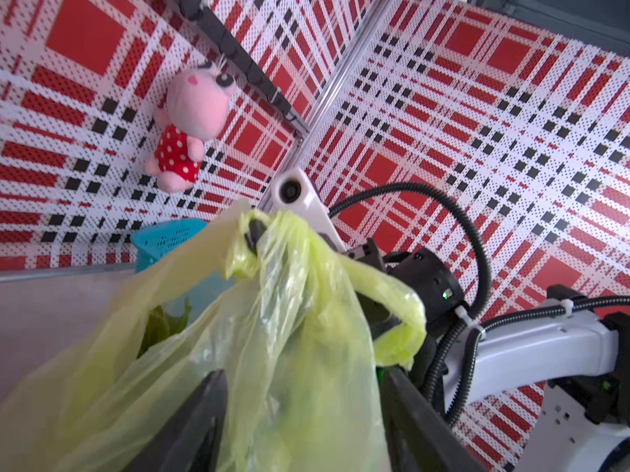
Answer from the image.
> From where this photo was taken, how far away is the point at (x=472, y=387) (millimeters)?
around 261 millimeters
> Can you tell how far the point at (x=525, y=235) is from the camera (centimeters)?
around 65.6 centimeters
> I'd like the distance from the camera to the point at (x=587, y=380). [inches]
around 11.6 inches
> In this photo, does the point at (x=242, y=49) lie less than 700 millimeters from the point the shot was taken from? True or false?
true
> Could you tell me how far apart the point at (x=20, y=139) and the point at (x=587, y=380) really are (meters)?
around 0.723 meters
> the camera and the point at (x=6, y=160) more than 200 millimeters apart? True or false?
true
